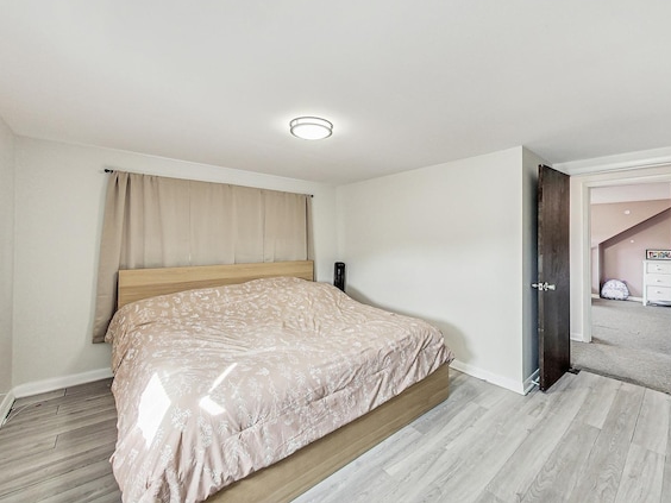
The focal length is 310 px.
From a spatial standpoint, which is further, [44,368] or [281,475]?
[44,368]

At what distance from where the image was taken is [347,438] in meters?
1.88

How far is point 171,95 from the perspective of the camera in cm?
183

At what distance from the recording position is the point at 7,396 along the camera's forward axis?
2550 millimetres

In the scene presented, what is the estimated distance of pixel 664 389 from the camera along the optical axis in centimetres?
255

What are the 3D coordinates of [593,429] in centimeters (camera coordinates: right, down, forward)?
(185, 128, 209)

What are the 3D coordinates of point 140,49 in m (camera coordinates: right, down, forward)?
(-0.85, -0.89, 1.40)

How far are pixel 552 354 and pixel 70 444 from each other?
383 cm

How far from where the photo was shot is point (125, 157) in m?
3.06

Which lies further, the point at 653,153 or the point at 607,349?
the point at 607,349

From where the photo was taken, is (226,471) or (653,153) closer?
(226,471)

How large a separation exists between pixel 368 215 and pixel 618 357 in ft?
11.0

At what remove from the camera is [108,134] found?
2.56 m

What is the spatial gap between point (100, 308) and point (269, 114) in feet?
7.82

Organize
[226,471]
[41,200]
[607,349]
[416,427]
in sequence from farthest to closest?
[607,349] > [41,200] > [416,427] > [226,471]

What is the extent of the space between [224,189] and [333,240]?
1713 millimetres

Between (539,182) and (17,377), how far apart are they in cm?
473

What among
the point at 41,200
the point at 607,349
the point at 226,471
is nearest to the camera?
the point at 226,471

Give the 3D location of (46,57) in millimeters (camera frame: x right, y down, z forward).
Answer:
(-1337, -904, 1500)

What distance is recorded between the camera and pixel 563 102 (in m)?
1.76

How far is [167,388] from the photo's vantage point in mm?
1551

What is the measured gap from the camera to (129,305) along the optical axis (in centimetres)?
287

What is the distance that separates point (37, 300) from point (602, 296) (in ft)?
30.7
